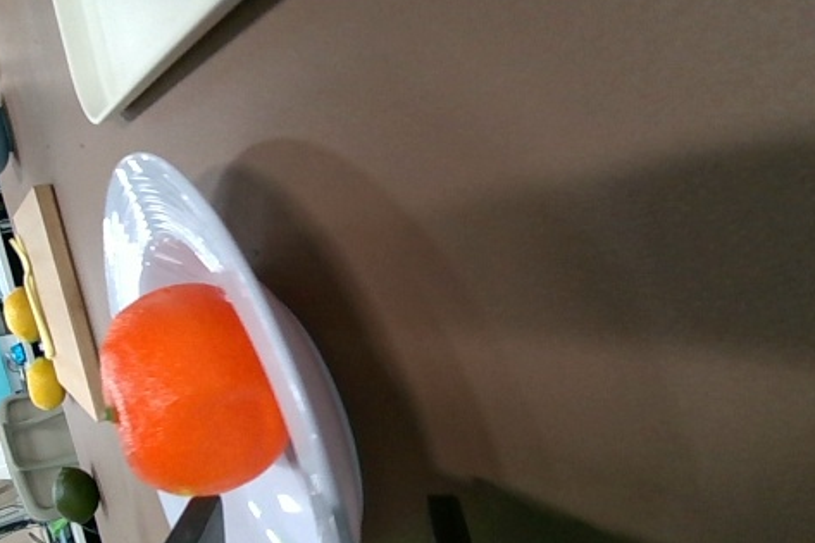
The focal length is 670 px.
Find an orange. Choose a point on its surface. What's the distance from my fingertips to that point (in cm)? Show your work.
Where the fingertips would meet: at (323, 526), depth ≈ 16.4 cm
Orange: at (193, 405), depth ≈ 18.5 cm
Forward = object depth − fingertip depth = 18.5 − 16.4 = 2.1 cm
Right of the fingertips ≈ -3.8 cm
Down from the fingertips ≈ -2.6 cm
Distance = √(forward² + right² + down²) = √(2.1² + (-3.8)² + (-2.6)²) = 5.1 cm
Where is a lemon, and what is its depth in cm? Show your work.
Position in the image: (16, 305)
Opposite edges: (11, 292), (27, 341)
Apparent size = √((27 − 11)² + (341 − 292)²) = 52 px
Actual size ≈ 7.7 cm
Depth = focal length × actual size ÷ apparent size = 670 × 7.7 ÷ 52 = 99.2 cm
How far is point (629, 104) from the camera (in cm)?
10.4
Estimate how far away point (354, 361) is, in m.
0.20
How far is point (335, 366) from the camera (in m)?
0.21
